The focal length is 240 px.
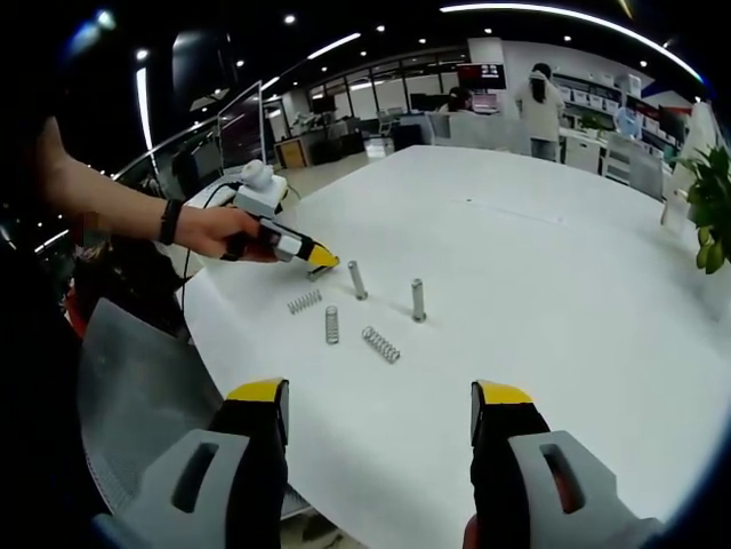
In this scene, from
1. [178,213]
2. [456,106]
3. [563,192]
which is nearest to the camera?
[178,213]

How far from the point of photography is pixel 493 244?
36.8 cm

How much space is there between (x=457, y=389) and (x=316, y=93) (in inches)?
255.27

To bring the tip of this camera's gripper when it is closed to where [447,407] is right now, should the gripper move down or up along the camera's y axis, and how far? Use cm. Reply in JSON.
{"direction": "down", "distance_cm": 5.8}

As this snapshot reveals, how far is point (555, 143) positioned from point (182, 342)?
120.21 inches

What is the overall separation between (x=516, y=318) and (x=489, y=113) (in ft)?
10.806

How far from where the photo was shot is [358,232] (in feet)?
1.548

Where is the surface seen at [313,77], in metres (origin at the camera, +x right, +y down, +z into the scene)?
(-1.490, -4.903, 4.207)

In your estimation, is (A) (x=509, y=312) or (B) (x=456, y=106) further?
(B) (x=456, y=106)

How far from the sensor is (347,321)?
0.303 metres

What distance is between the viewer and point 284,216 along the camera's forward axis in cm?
63.2

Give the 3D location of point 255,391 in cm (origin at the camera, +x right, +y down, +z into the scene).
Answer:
(-5.0, 4.7, 8.5)

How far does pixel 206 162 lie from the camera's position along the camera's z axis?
4.150m

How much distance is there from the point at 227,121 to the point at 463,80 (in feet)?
10.392

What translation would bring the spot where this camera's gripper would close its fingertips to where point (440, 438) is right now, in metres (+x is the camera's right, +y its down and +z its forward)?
(0.054, 0.079, 0.050)

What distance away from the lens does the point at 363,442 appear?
0.185 metres

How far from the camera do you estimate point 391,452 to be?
0.174 meters

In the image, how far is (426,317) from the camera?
0.936 ft

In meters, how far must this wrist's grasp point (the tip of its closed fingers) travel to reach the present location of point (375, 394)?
0.111

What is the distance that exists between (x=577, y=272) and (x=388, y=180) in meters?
0.581

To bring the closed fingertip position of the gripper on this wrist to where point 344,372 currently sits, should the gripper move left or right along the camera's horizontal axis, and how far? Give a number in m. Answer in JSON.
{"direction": "left", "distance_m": 0.037}

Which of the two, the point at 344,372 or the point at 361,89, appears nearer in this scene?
the point at 344,372

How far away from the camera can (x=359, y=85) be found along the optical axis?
4347 millimetres

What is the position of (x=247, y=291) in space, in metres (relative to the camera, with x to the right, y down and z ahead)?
(-0.232, 0.021, 0.397)

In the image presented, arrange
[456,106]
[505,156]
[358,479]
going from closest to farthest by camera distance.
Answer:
[358,479], [505,156], [456,106]

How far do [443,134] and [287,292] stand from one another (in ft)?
7.404
